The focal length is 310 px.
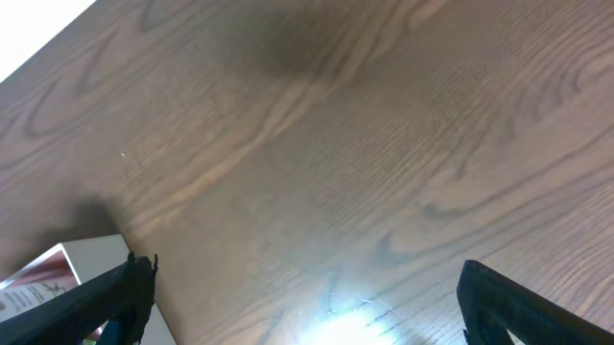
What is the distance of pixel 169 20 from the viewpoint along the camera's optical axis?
446 mm

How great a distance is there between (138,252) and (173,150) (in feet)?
0.477

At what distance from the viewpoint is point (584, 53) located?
350mm

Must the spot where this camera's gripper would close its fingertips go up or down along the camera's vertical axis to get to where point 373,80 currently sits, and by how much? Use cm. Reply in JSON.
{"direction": "up", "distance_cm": 14.9}

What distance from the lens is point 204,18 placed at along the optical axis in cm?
43.6

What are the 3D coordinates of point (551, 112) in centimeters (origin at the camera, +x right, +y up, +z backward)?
(28.1, 6.7, -35.1)

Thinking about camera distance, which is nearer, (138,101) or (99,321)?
(99,321)

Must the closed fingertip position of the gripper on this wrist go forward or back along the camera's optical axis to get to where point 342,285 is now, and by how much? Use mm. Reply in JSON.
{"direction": "forward", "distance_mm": 276}

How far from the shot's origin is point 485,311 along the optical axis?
0.082m

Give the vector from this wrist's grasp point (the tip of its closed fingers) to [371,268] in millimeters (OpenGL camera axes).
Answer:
(80, -81, -273)

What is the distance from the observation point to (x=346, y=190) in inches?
14.99

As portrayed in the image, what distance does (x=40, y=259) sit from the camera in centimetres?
34.3

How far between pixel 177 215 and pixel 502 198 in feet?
1.310

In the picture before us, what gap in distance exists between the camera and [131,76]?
17.60 inches

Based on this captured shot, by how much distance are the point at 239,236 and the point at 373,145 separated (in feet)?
0.669

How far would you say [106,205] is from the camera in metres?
0.434

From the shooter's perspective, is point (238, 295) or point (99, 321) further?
point (238, 295)

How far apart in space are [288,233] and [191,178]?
150mm

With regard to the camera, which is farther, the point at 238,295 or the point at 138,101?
the point at 138,101

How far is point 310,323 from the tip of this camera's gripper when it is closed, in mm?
315

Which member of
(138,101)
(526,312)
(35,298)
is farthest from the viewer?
(138,101)

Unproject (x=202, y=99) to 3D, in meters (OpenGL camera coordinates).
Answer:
(-0.138, 0.099, -0.425)

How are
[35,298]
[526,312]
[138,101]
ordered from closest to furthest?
1. [526,312]
2. [35,298]
3. [138,101]

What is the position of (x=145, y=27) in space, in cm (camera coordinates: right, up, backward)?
(-23.2, 21.1, -45.1)

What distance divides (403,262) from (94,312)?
343mm

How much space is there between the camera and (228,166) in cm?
40.9
